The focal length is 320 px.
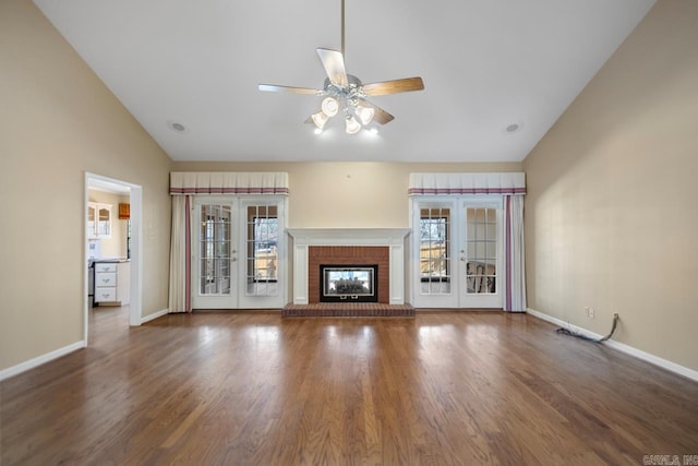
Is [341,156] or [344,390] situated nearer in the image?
[344,390]

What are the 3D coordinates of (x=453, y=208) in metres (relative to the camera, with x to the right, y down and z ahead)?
(1.85, -0.43, 5.73)

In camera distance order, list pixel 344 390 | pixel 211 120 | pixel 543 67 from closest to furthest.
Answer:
1. pixel 344 390
2. pixel 543 67
3. pixel 211 120

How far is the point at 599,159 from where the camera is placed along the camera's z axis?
155 inches

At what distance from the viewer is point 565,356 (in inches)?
136

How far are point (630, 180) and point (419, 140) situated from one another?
271 cm

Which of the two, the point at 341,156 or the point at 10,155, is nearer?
the point at 10,155

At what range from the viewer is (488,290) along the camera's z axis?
18.7ft

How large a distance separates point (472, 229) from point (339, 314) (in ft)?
9.10

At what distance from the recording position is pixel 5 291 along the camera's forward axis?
9.66 ft

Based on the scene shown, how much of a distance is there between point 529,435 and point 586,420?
51cm

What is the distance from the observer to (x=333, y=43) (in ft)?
12.0

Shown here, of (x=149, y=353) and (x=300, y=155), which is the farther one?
(x=300, y=155)

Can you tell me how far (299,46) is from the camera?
3689 mm

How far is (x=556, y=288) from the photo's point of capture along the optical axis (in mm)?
4797

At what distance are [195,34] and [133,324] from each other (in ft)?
13.2

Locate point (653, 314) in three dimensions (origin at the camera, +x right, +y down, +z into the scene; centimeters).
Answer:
(309, 83, 327)

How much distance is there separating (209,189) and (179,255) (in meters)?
1.25

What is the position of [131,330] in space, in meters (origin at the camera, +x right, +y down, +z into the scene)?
(-3.04, 1.36, 4.51)

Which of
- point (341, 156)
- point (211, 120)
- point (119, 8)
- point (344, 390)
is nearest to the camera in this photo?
point (344, 390)

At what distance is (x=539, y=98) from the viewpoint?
4.34 m

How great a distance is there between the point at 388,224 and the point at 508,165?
2.35m

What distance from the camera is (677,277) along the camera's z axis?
303 centimetres
